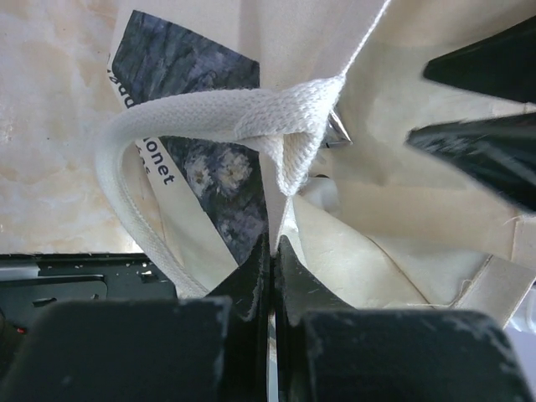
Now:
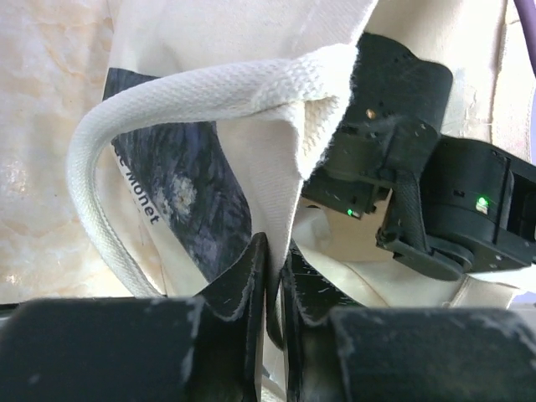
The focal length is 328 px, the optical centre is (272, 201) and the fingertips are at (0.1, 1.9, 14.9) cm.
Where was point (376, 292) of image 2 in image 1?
[397, 265]
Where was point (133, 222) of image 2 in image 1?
[133, 173]
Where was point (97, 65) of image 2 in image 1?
out of view
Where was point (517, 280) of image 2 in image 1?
out of view
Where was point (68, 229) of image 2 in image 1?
[62, 178]
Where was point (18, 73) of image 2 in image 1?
out of view
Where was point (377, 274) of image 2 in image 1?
[398, 247]
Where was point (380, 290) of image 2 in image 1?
[401, 263]
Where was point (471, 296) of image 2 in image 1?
[491, 276]
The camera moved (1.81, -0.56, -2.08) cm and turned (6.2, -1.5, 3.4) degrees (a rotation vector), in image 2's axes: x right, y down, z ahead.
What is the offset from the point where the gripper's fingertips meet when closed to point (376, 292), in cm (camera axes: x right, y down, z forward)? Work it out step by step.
Match in image 1: (397, 265)
Lens distortion: small
Without the rotation = (397, 265) rotated by (-6.2, 1.5, -3.4) degrees = (415, 295)
Disparity in x = 415 - 376 = 39 px
Pixels from centre = 415 - 272 = 143 px
Depth = (focal length · move right - pixels from centre · move ahead) / disparity = (328 · 1.81 - 143 · (-2.08)) / 39 = (593.68 - (-297.44)) / 39 = 891.12 / 39 = 22.8 cm
Right of the camera = (x - centre x) · depth / focal length = (376 - 272) · 22.8 / 328 = 7.2 cm
Down from the camera = (y - centre y) · depth / focal length = (292 - 201) · 22.8 / 328 = 6.3 cm
From the fingertips = (right, down, depth) - fingertips = (7.2, 6.3, 22.8) - (0.1, 1.9, 14.9) = (7.1, 4.4, 7.9) cm
Between the fingers? no
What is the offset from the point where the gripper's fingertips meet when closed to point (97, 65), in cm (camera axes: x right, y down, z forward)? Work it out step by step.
Match in image 1: out of view, so can't triangulate
Estimated depth ≈ 28.3 cm
Right of the camera ≈ -15.3 cm
Down from the camera ≈ -11.9 cm
From the fingertips = (right, down, depth) - fingertips = (-15.3, -11.9, 28.3) - (0.1, 1.9, 14.9) = (-15.4, -13.8, 13.4) cm
Between the fingers? no
